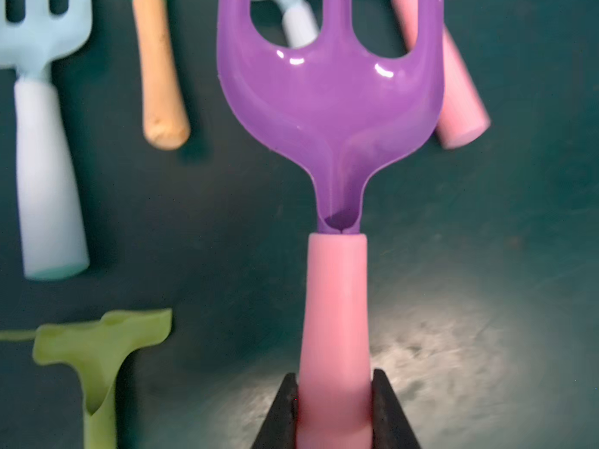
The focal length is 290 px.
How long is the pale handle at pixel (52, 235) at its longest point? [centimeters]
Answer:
10.9
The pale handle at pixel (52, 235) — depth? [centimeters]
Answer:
15.2
